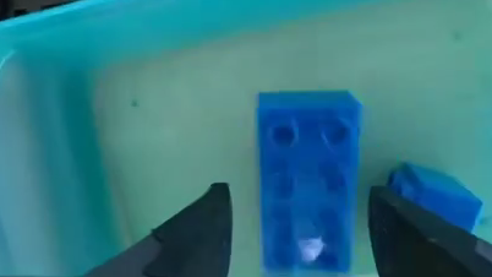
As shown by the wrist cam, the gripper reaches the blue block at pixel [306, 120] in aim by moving up.
